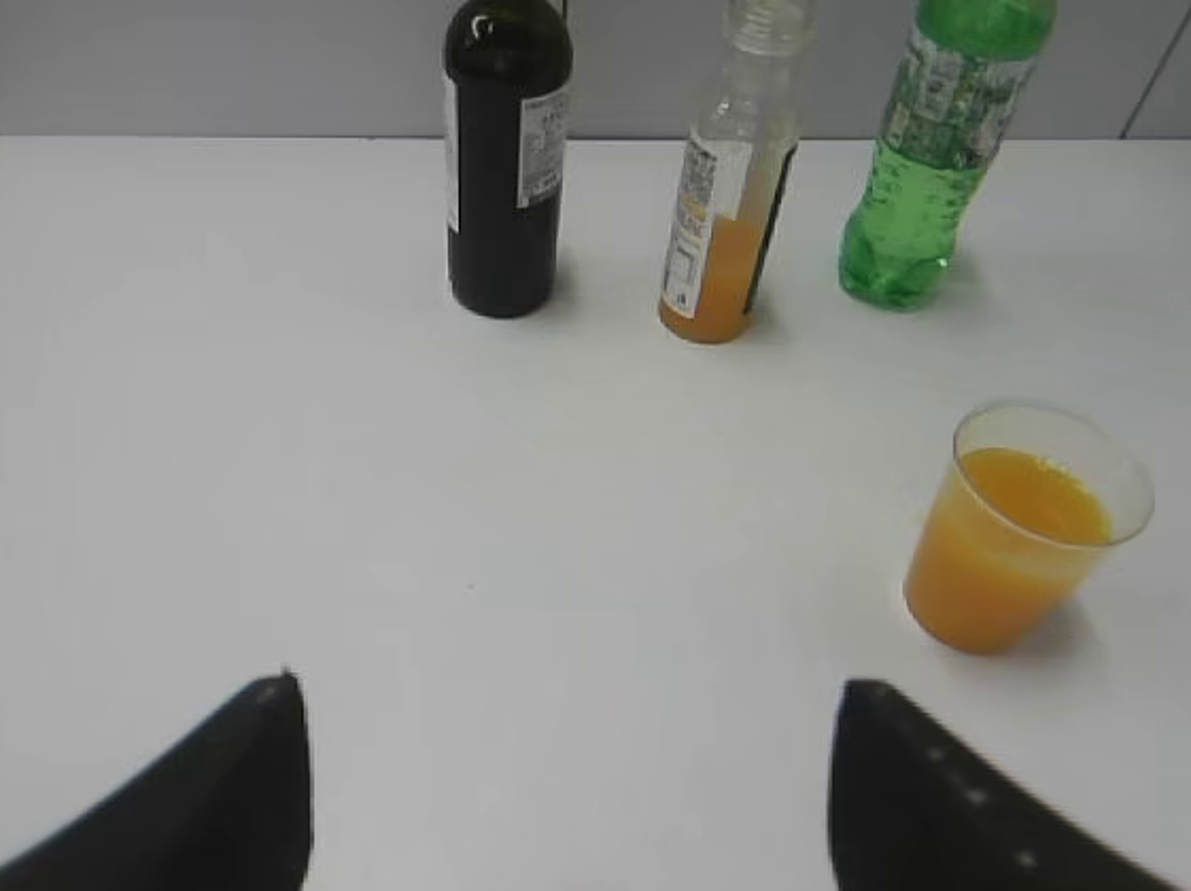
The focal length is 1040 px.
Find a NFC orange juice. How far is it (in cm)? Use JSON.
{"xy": [1015, 531], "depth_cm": 38.1}
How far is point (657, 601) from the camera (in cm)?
45.0
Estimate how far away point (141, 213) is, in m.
0.61
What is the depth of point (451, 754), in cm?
39.9
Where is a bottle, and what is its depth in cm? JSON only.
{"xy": [967, 64], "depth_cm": 48.6}
